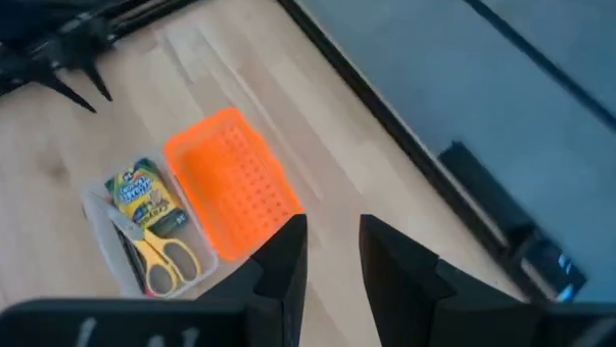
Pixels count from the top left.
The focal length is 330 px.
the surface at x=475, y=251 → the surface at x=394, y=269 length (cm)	49.1
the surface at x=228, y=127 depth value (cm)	54.7
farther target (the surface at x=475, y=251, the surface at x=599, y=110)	surface at x=599, y=110
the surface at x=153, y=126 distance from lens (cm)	55.8
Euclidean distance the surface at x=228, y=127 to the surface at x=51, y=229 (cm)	31.7
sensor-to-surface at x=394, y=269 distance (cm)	7.2
